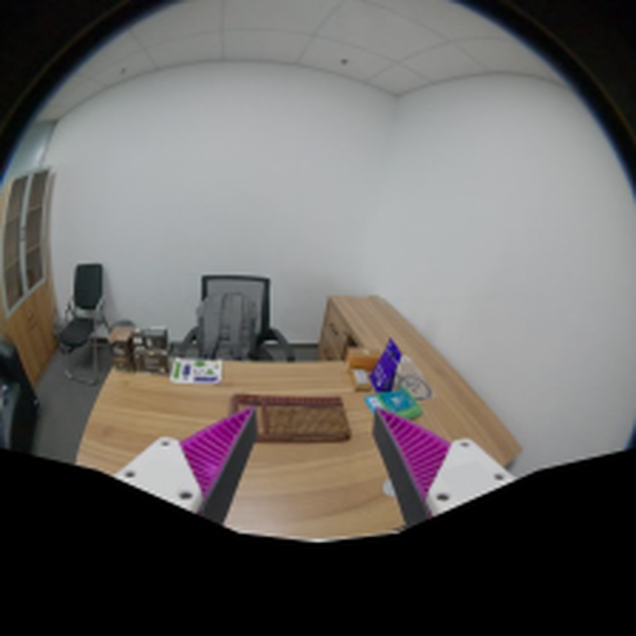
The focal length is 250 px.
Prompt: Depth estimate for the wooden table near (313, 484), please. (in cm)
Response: Its depth is about 53.6cm.

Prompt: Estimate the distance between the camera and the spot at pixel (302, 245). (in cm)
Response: Maybe 193.3cm.

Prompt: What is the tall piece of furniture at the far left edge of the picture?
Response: A wooden cabinet with glass doors

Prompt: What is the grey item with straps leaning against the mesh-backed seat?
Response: It is a grey backpack.

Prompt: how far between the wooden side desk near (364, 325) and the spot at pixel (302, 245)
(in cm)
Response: They're about 88.8cm apart.

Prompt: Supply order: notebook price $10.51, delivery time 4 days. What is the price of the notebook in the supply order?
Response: The notebook costs $10.51.

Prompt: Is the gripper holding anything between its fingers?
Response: No, the gripper is open and isn't holding anything.

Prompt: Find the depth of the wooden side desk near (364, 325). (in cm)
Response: Somewhere near 143.7cm.

